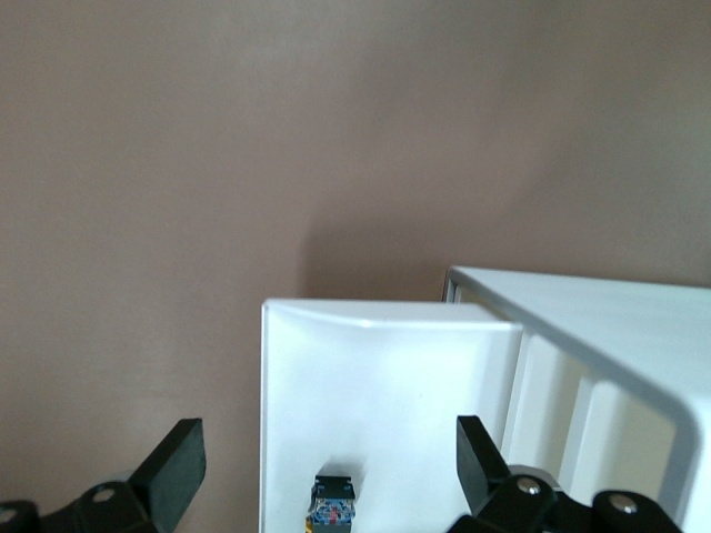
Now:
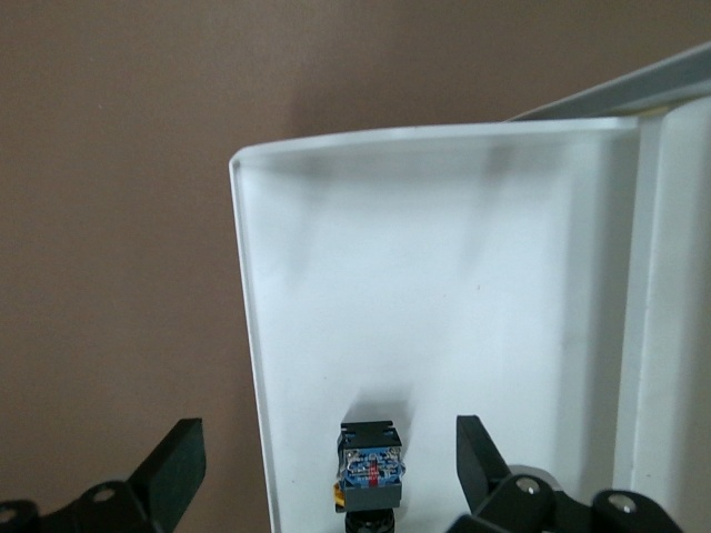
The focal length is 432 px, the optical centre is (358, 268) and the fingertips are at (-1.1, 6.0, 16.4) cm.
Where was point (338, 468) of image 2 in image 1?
[310, 506]
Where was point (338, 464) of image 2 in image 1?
[310, 504]
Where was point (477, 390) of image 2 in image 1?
[413, 462]
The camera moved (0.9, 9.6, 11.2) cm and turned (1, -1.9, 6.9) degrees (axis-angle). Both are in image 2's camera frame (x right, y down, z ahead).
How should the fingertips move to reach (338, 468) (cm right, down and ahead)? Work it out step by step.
Same point in image 1: (310, 506)
Lens distortion: small
Corrected for the turn = (310, 506) rotated by (-1, 1.9, -6.9) degrees = (354, 519)
Disparity in y = 519 - 468 = 51 px
Pixels from centre = 519 - 268 = 251 px
Depth = (focal length * move down - pixels from centre * move ahead) / disparity = (432 * 9.6 - 251 * 11.2) / 51 = (4147.2 - 2811.2) / 51 = 1336 / 51 = 26.2 cm
Right of the camera = (x - centre x) * depth / focal length = (338 - 358) * 26.2 / 432 = -1.2 cm
Down from the camera = (y - centre y) * depth / focal length = (468 - 268) * 26.2 / 432 = 12.1 cm
Offset = (right, down, depth) - fingertips = (-1.2, 12.1, 26.2) - (-1.1, 6.0, 16.4) = (-0.1, 6.1, 9.8) cm
Between the fingers? no
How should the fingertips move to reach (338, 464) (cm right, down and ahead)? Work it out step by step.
Same point in image 1: (310, 504)
Lens distortion: small
Corrected for the turn = (310, 504) rotated by (-1, 1.9, -6.9) degrees = (353, 517)
Disparity in y = 517 - 464 = 53 px
Pixels from centre = 517 - 268 = 249 px
Depth = (focal length * move down - pixels from centre * move ahead) / disparity = (432 * 9.6 - 249 * 11.2) / 53 = (4147.2 - 2788.8) / 53 = 1358.4 / 53 = 25.6 cm
Right of the camera = (x - centre x) * depth / focal length = (338 - 358) * 25.6 / 432 = -1.2 cm
Down from the camera = (y - centre y) * depth / focal length = (464 - 268) * 25.6 / 432 = 11.6 cm
Offset = (right, down, depth) - fingertips = (-1.2, 11.6, 25.6) - (-1.1, 6.0, 16.4) = (-0.1, 5.6, 9.2) cm
Between the fingers? no
